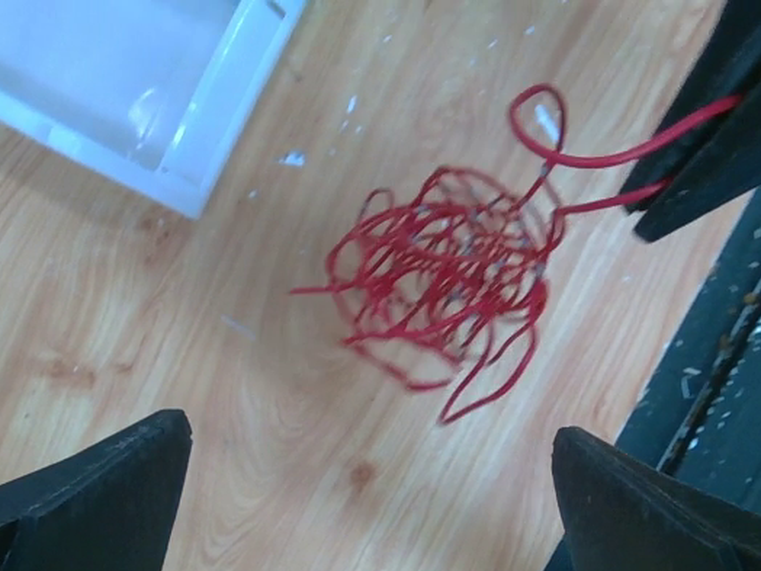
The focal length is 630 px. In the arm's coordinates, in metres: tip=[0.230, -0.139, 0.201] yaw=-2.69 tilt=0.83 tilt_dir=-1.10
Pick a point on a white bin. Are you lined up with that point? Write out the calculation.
White bin: at (127, 79)
Going straight down, the gripper lands at: (380, 374)
Gap right in the image ≈ -0.135 m
Gap up in the image ≈ 0.152 m
Image right, in the arm's axes = (cos(yaw), sin(yaw)) = (cos(-2.69), sin(-2.69)) = (-0.900, -0.436)
Image up, in the arm's axes = (-sin(yaw), cos(yaw)) = (0.436, -0.900)
Move = gap right × image right + gap up × image up = -0.135 × (-0.900, -0.436) + 0.152 × (0.436, -0.900) = (0.188, -0.078) m
Target = tip + move = (0.230, -0.139) + (0.188, -0.078) = (0.418, -0.217) m
Length of the move = √(0.188² + (-0.078)²) = 0.204 m
Lined up (within 0.02 m)? 0.204 ≥ 0.02, so no
